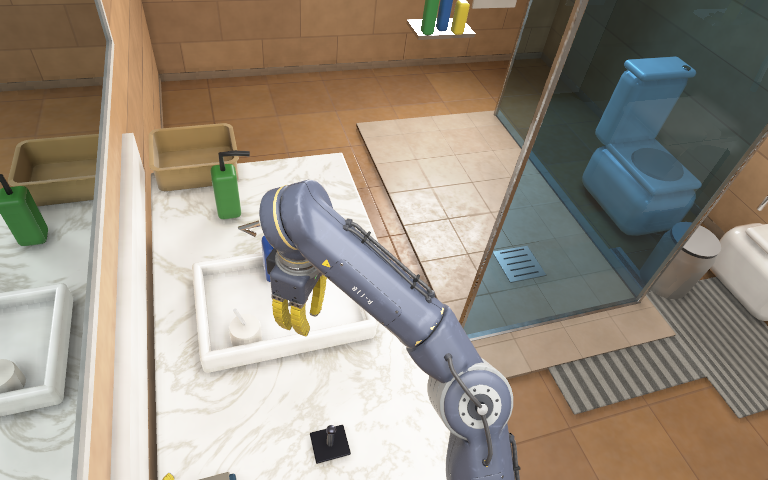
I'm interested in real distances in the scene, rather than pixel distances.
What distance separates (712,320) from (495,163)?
1644 millimetres

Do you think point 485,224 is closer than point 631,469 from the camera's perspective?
No

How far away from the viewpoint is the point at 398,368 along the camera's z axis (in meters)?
1.674

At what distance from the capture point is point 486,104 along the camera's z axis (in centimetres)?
429.5

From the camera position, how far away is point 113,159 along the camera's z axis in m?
1.782

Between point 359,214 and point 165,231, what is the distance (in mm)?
748

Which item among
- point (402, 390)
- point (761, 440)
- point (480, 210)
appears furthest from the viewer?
point (480, 210)

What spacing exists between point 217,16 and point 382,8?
1.269 meters

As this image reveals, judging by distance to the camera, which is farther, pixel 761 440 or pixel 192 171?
pixel 761 440

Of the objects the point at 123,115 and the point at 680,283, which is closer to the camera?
the point at 123,115

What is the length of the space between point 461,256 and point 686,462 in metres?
1.466

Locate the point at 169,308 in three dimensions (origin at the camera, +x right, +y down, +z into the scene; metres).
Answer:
(-0.715, 0.228, 1.739)

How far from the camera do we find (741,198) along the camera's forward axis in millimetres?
3255

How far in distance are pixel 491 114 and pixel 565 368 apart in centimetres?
224.0

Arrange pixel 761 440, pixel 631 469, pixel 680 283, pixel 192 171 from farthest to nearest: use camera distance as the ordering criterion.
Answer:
pixel 680 283
pixel 761 440
pixel 631 469
pixel 192 171

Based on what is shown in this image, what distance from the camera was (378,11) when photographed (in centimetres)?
416.1

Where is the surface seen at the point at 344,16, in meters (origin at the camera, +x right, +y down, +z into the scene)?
(-0.311, -1.760, 4.107)

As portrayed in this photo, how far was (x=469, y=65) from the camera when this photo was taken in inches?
185.96

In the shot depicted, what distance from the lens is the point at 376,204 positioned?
131.03 inches

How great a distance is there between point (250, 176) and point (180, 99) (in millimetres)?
2066

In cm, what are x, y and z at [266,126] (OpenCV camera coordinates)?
(-85.0, -82.1, 377.5)

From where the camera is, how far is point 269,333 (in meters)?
1.667

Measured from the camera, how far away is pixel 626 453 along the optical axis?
93.11 inches
